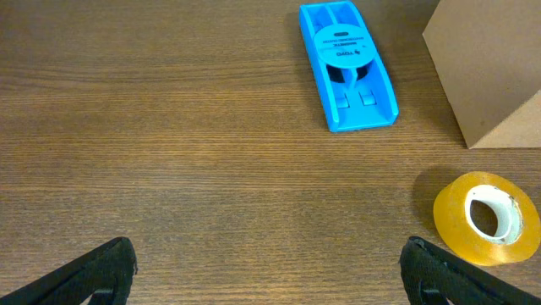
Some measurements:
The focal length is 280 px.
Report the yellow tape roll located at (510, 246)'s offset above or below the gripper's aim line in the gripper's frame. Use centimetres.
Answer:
You'd move 4.7 centimetres down.
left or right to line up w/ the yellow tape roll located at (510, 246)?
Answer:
right
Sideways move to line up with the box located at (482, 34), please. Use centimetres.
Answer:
15.2 centimetres to the right.
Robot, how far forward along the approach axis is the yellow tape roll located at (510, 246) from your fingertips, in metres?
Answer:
Estimated 0.048 metres.
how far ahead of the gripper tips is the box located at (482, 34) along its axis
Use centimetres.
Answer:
The box located at (482, 34) is 14.2 centimetres ahead.
